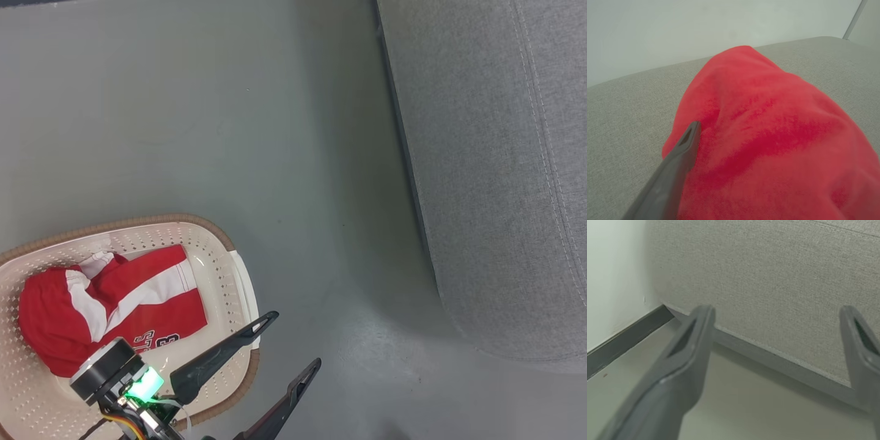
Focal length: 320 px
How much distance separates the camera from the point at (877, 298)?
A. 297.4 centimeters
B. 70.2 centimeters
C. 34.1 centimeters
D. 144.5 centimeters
C
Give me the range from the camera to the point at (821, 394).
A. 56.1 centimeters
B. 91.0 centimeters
A
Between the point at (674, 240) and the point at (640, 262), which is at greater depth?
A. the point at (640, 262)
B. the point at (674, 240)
A
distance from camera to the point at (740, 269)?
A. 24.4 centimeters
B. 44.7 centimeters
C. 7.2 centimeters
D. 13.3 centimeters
B
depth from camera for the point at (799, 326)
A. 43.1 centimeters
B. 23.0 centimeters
A
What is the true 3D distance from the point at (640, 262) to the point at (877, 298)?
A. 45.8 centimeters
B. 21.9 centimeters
A
